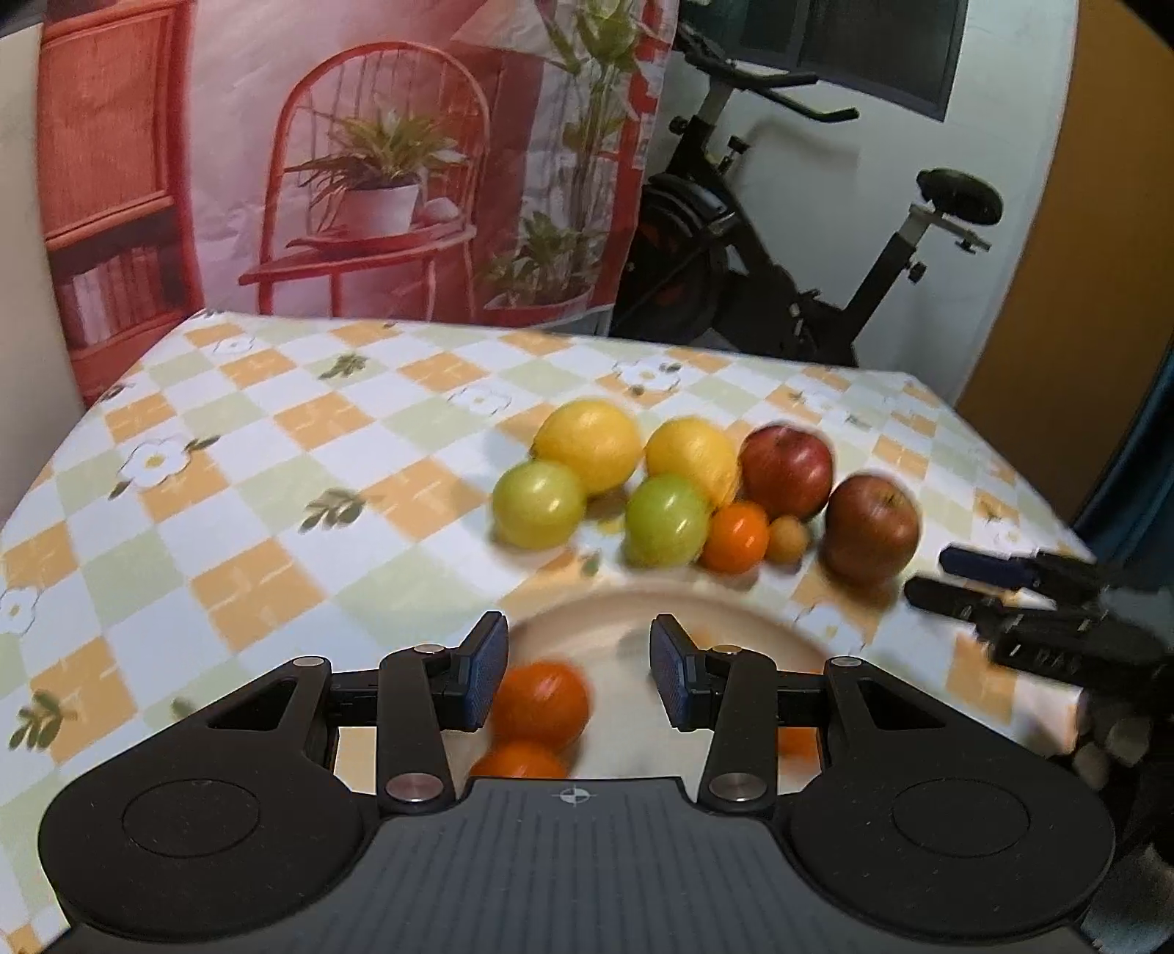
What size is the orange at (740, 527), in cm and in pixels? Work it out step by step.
Real size ≈ 4.1 cm
Edges: (727, 573), (748, 501)
Size in pixels = √((748 - 727)² + (573 - 501)²) = 75 px
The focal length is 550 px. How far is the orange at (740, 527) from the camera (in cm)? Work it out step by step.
Distance from the camera = focal length · real size / size in pixels = 550 · 4.1 / 75 = 30.1 cm
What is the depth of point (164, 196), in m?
0.469
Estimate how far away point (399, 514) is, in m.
0.289
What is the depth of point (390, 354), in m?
0.431
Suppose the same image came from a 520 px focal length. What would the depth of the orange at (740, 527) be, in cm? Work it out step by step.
Distance from the camera = focal length · real size / size in pixels = 520 · 4.1 / 75 = 28.4 cm
